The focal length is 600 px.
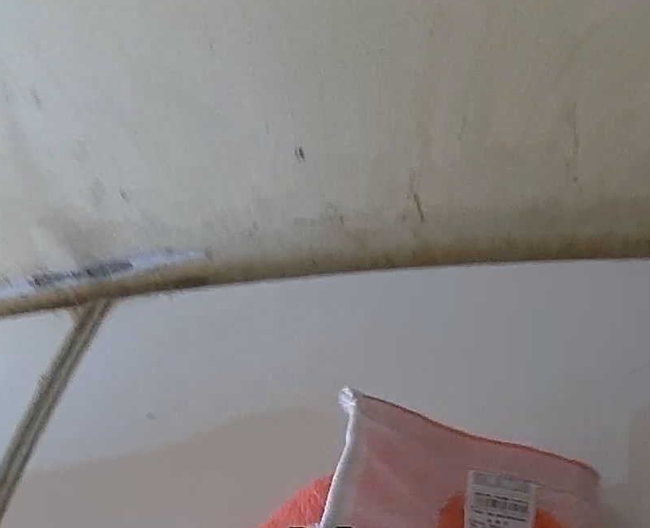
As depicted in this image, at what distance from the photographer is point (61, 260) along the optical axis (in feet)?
1.755

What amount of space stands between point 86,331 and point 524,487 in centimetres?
38.3

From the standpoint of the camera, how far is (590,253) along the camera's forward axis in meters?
0.405

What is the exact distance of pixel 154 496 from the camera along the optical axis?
1.045 feet

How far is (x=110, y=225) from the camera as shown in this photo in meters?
0.493

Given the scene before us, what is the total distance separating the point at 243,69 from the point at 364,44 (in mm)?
79

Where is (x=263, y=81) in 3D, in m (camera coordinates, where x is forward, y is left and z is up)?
(0.378, 0.039, 0.119)

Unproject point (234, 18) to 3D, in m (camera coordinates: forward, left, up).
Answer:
(0.349, 0.054, 0.153)

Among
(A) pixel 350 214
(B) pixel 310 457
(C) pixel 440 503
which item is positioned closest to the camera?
(C) pixel 440 503

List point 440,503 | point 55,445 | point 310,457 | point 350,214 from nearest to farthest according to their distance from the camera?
point 440,503 → point 310,457 → point 55,445 → point 350,214

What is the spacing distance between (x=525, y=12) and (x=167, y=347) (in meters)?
0.319

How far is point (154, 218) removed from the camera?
47.8cm

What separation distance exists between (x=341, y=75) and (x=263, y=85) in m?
0.051

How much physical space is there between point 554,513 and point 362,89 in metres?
0.269

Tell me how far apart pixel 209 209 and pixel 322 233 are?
88 mm

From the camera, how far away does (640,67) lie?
0.311 metres

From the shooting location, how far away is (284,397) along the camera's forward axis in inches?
13.69

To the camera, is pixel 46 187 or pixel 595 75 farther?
pixel 46 187

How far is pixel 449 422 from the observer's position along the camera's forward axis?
30.0 cm

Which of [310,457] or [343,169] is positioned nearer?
[310,457]

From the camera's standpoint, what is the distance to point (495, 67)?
0.338m

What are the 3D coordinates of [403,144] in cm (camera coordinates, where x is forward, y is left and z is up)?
(38.9, -5.0, 7.9)
